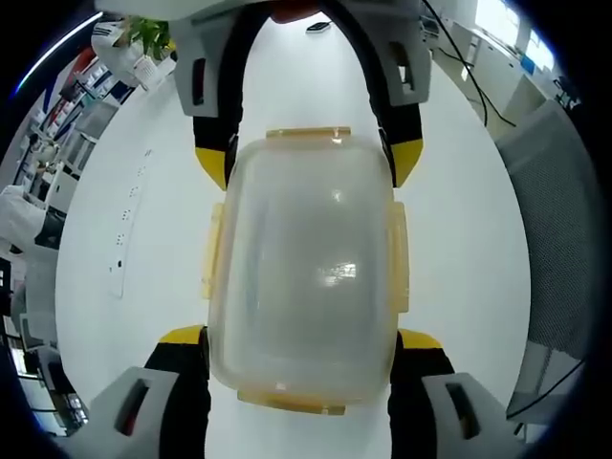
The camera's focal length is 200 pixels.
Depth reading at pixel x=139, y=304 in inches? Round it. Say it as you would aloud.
eight inches
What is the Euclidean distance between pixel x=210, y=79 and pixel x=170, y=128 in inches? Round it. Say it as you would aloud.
thirteen inches
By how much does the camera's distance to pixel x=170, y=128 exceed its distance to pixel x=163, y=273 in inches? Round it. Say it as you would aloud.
three inches
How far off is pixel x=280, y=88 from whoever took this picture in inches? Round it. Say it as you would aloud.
ten inches
